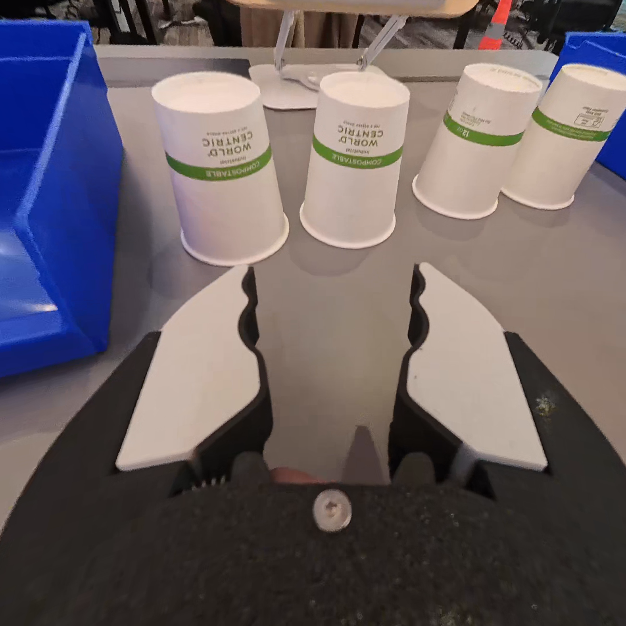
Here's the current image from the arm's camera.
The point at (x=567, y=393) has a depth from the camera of 2.7 inches.
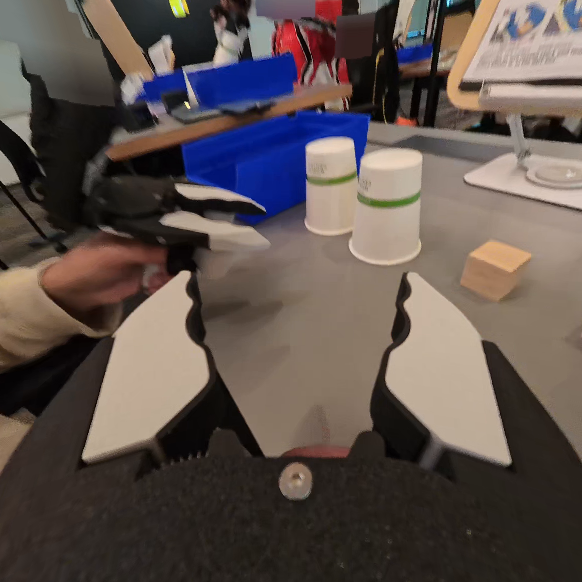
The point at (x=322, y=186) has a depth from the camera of 14.3 inches.
